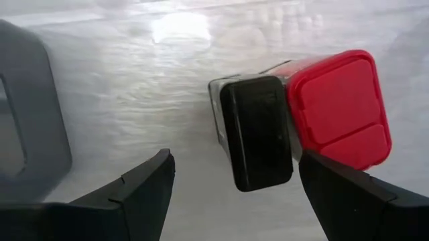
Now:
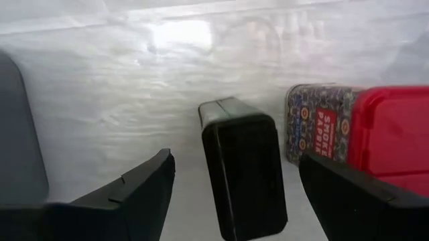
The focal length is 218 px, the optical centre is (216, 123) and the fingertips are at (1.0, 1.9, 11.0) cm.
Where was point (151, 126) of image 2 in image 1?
[165, 101]
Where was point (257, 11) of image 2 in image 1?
[254, 4]
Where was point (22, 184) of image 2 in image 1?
[49, 157]
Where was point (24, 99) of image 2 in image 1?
[50, 79]
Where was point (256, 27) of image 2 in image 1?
[255, 17]
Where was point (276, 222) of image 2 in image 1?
[284, 172]
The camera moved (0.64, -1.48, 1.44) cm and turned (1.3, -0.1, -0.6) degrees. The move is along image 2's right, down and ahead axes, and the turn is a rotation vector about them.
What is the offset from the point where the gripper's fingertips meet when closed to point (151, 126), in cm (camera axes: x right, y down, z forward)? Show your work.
Match in image 1: (165, 101)
Lens distortion: small
Without the rotation = (165, 101) rotated by (-1.3, 0.1, 0.6) degrees = (166, 105)
Shift in y = 105 - 126 = -21 px
Pixels from centre = 105 - 123 = -18 px
Depth = (focal length · move down - pixels from centre · move ahead) / shift = (218 · (-1.48) - (-18) · 1.44) / (-21) = (-322.64 - (-25.92)) / (-21) = -296.72 / (-21) = 14.1 cm
Right of the camera = (x - centre x) · depth / focal length = (151 - 216) · 14.1 / 218 = -4.2 cm
Down from the camera = (y - centre y) · depth / focal length = (126 - 123) · 14.1 / 218 = 0.2 cm
From the fingertips = (right, down, depth) - fingertips = (-4.2, 0.2, 14.1) - (1.0, 1.9, 11.0) = (-5.2, -1.7, 3.1) cm
Between the fingers? no
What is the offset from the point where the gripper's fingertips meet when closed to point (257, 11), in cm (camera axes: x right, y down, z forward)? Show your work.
Match in image 1: (254, 4)
Lens distortion: small
Without the rotation = (254, 4) rotated by (-1.3, 0.1, 0.6) degrees = (255, 11)
Shift in x = 255 - 257 = -2 px, too small to triangulate
Estimated depth ≈ 13.9 cm
Right of the camera = (x - centre x) · depth / focal length = (257 - 216) · 13.9 / 218 = 2.6 cm
Down from the camera = (y - centre y) · depth / focal length = (11 - 123) · 13.9 / 218 = -7.1 cm
From the fingertips = (right, down, depth) - fingertips = (2.6, -7.1, 13.9) - (1.0, 1.9, 11.0) = (1.6, -9.0, 2.9) cm
Between the fingers? no
